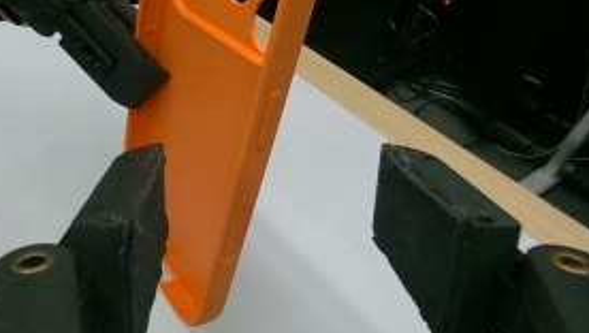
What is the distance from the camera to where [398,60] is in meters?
1.897

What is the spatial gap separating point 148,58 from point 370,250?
0.236 metres

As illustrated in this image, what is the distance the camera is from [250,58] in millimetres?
139

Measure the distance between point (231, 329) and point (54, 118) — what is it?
0.240 meters

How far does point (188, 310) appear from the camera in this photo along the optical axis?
0.180 meters

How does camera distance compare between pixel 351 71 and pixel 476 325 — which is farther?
pixel 351 71

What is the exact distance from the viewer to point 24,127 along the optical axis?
14.07 inches

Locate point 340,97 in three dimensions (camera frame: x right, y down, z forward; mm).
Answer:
(52, -81, 550)

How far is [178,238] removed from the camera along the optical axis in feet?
0.608

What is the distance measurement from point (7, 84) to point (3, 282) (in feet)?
1.355

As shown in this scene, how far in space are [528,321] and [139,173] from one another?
67 mm

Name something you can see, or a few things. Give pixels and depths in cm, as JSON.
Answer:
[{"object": "orange phone case", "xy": [229, 99], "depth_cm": 14.9}]

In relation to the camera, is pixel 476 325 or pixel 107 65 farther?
pixel 107 65

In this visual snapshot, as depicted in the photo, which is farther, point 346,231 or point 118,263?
point 346,231

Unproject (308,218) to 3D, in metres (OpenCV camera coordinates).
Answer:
(0.009, 0.039, 0.359)

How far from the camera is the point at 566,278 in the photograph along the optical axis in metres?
0.069

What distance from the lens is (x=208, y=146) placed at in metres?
0.161

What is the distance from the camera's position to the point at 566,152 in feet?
5.185
